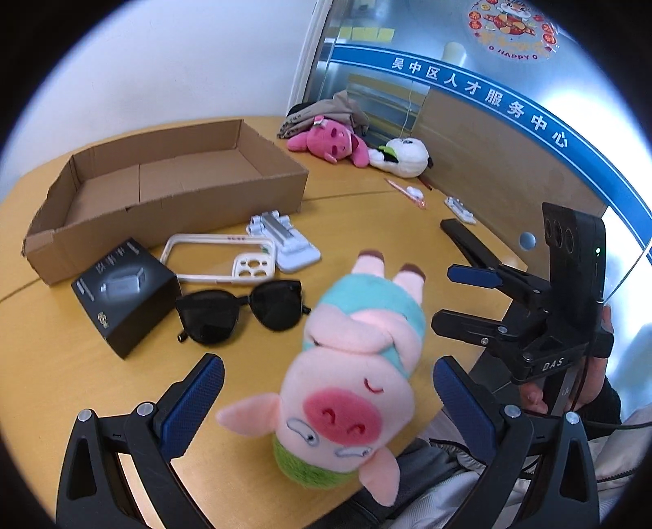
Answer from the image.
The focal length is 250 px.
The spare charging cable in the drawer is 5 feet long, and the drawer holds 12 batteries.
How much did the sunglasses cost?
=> The photo can't tell me that.
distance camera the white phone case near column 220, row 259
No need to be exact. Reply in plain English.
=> It's about 12 in away.
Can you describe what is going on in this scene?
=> Assorted items, including plush toys, a cardboard box, a phone case and sunglasses, are spread over a light wooden table beside a glass partition with a blue banner. At the right, a person's hand is near a black gripper device, and dark gripper jaws show at the bottom of the view.
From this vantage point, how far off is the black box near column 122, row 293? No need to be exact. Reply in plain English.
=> I'd say 7 in.
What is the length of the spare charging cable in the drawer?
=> 5 feet.
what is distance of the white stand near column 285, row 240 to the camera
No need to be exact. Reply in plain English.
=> 13 in, roughly.
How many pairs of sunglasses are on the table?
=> There is one pair of sunglasses on the table.
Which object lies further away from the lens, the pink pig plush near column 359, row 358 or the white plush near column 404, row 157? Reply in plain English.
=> the white plush
